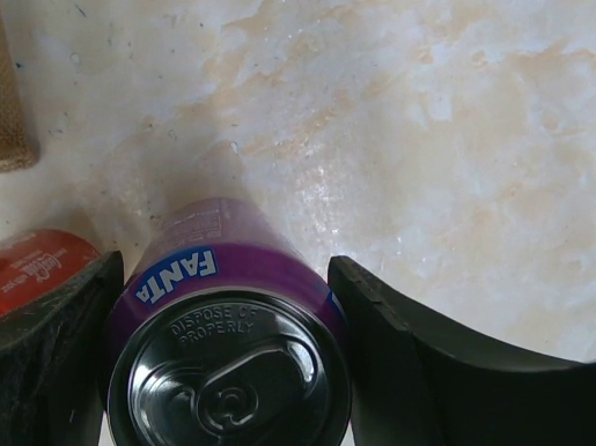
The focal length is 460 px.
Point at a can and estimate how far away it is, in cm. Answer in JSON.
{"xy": [227, 378], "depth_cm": 9.9}
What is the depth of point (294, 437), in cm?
10.2
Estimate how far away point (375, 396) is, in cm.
10.8
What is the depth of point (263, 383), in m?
0.099
